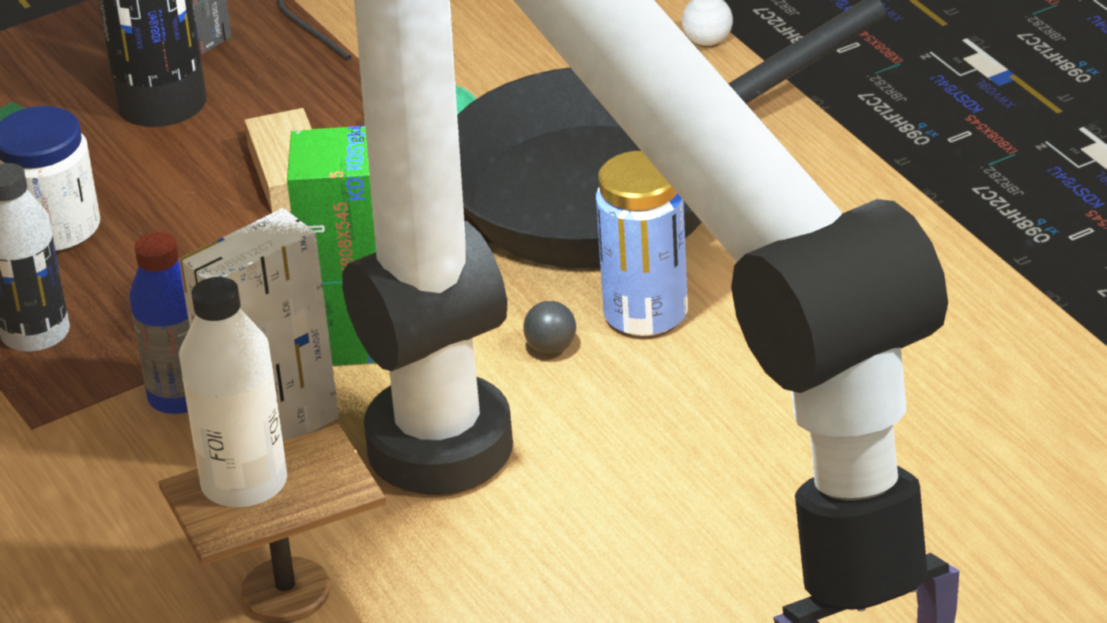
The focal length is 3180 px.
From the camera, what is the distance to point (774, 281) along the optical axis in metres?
1.68

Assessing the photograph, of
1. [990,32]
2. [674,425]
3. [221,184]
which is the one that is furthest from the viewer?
[990,32]

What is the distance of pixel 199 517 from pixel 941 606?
0.54m

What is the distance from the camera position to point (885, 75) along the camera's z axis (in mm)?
4034

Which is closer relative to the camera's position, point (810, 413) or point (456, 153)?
point (810, 413)

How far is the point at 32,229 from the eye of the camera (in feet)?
7.70

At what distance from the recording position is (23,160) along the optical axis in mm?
2447

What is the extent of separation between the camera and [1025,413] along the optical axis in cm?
228.0

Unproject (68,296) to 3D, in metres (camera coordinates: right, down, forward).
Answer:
(-0.375, -0.011, 2.456)

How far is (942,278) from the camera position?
169.8 cm

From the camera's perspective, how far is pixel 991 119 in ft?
12.93

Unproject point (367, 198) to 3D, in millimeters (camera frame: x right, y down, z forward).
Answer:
(-133, -81, 2277)

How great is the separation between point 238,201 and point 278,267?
1.132 feet

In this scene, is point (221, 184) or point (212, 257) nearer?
point (212, 257)

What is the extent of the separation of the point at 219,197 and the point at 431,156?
499 millimetres

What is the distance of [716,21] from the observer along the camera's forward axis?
2.66 meters

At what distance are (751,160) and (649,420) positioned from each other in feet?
1.94
